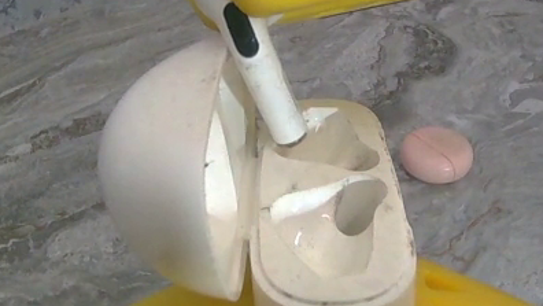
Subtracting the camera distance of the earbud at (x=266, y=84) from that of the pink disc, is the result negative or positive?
positive
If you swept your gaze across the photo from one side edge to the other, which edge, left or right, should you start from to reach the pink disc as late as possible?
left
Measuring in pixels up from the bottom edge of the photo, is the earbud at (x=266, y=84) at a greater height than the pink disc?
yes
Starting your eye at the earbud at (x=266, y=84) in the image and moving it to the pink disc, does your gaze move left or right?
right
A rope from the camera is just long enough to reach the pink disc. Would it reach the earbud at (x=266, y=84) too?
yes
